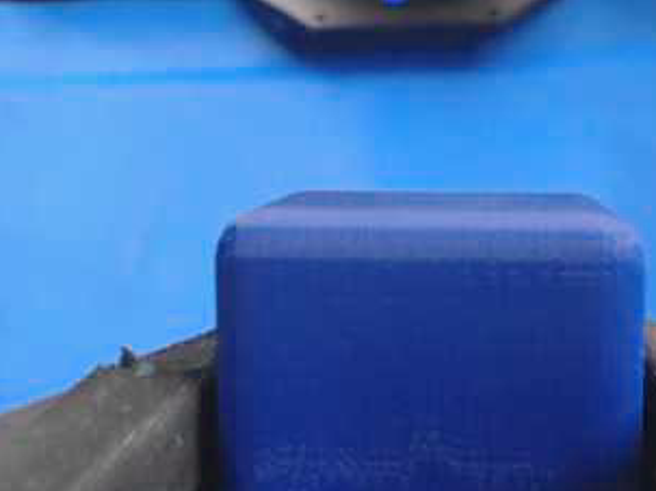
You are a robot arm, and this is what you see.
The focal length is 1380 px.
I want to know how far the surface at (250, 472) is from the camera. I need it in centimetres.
13.9
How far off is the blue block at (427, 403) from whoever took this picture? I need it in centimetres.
13.6
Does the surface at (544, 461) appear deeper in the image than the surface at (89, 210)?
No
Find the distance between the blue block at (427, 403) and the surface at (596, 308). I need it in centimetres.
1.9
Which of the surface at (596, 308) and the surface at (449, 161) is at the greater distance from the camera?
surface at (449, 161)
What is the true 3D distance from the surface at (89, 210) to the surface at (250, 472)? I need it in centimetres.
44.1
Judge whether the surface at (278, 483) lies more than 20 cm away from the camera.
No
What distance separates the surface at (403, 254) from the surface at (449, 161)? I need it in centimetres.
44.8
